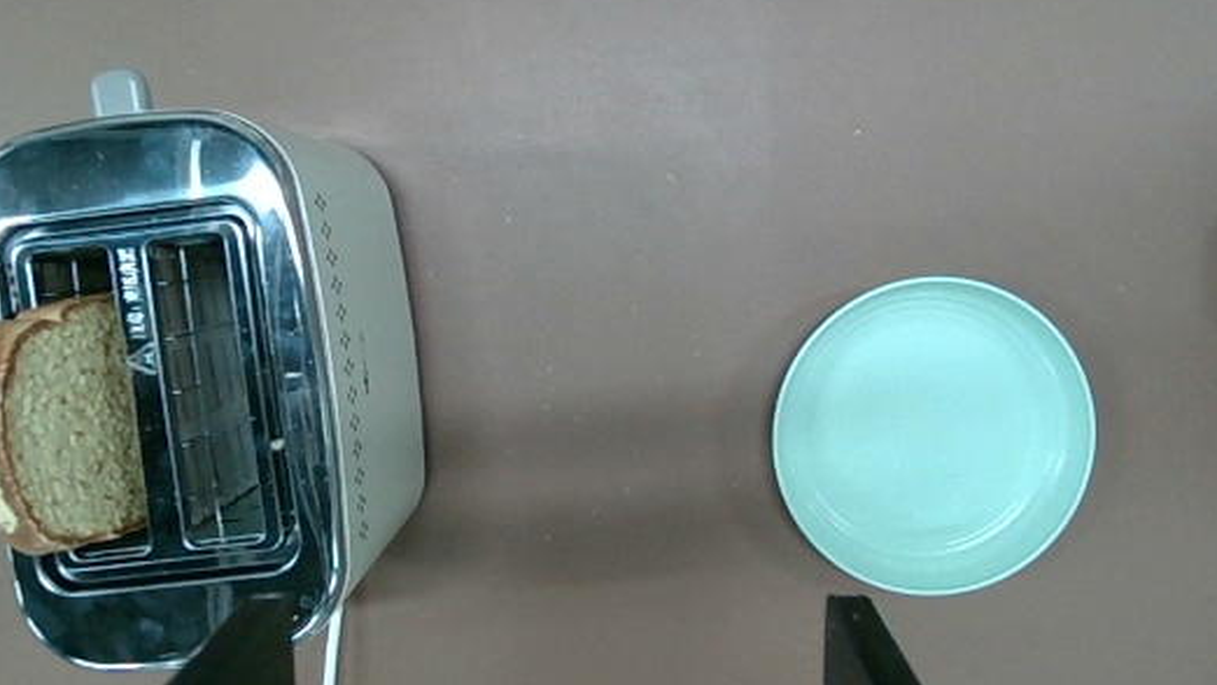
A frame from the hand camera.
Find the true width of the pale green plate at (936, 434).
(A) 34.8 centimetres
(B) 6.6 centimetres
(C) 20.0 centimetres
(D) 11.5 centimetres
(C) 20.0 centimetres

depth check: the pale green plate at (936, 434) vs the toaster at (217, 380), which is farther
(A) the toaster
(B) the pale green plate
(B) the pale green plate

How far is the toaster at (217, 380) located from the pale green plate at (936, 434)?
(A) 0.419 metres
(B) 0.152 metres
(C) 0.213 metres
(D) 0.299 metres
(A) 0.419 metres

